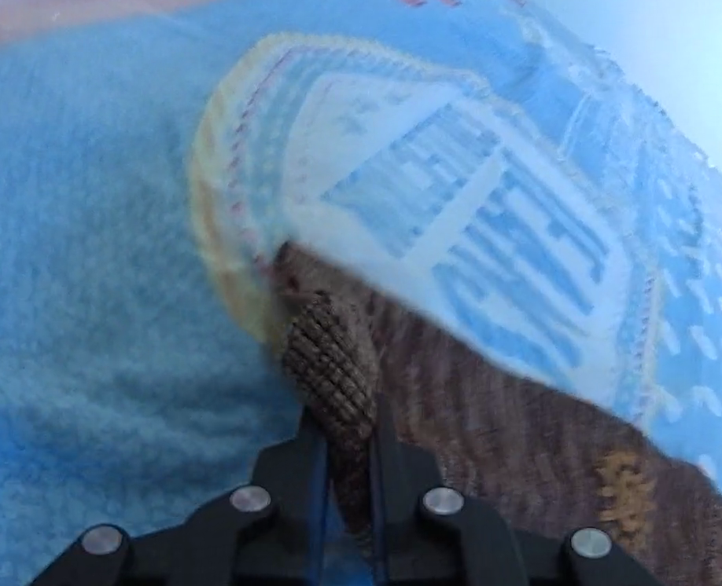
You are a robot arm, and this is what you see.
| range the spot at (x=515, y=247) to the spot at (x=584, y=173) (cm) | 18 |
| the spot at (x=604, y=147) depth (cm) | 46 |
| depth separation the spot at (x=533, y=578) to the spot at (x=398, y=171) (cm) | 19 |
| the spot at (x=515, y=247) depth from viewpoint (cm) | 26 |
